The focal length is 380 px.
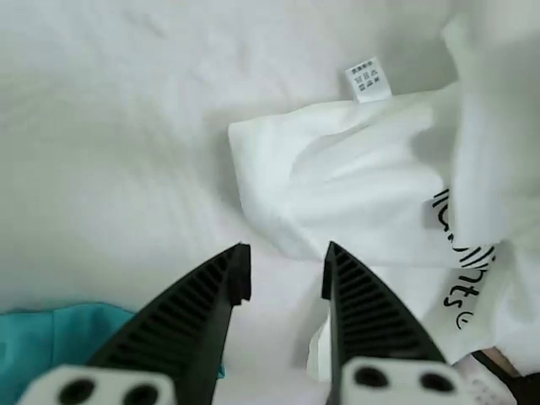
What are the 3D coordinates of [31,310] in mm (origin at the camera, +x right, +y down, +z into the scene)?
(-129, 57, 207)

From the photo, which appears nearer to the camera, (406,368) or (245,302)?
(406,368)

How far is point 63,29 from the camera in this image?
0.14 m

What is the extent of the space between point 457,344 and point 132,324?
20.9 cm

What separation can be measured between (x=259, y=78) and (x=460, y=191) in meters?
0.11

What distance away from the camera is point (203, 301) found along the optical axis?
0.336 feet

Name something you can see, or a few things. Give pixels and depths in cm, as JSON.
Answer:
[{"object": "teal shirt", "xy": [51, 342], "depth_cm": 19.3}]

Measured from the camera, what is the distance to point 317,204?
0.18 meters

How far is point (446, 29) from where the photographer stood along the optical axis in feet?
0.49

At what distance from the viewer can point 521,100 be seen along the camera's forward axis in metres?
0.16

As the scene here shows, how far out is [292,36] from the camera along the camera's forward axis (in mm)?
147

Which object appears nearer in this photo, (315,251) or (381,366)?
(381,366)

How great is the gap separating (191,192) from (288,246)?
56 millimetres

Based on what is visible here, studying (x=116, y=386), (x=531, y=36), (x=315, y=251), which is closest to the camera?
(x=116, y=386)

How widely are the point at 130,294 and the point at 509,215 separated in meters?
0.20

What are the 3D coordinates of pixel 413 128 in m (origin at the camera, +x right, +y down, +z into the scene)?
(0.063, -0.033, 0.168)

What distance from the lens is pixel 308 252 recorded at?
0.638ft

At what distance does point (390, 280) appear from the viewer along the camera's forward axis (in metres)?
0.21
